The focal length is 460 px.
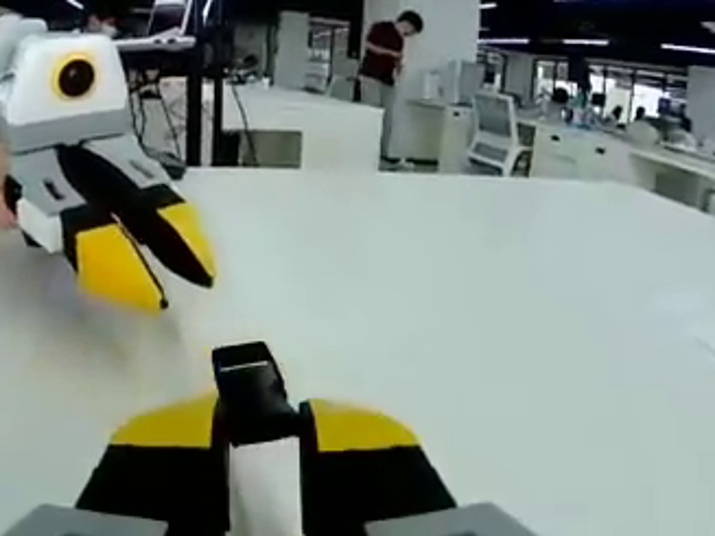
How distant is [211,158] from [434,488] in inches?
71.62

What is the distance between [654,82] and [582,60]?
40.27 inches

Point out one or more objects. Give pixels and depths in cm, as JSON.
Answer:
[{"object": "white tabletop", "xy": [624, 338], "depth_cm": 26.7}]

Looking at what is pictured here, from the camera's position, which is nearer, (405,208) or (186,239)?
(186,239)

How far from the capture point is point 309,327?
0.25m

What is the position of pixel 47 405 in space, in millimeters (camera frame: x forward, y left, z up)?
(152, 123, -63)

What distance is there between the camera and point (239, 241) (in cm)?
35.5

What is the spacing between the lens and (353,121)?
6.908 feet

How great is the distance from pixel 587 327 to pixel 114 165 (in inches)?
12.05

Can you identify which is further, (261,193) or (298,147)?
(298,147)

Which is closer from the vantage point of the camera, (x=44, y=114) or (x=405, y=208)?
(x=44, y=114)

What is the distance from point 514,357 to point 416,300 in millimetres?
79

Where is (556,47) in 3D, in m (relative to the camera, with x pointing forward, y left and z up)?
(4.993, -2.674, 2.657)

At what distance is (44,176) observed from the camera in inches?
7.40

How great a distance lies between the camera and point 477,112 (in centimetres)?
335.4

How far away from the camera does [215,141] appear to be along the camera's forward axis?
1652 mm

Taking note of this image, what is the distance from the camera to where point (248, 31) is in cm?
503.1

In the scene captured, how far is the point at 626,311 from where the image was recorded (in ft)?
1.00
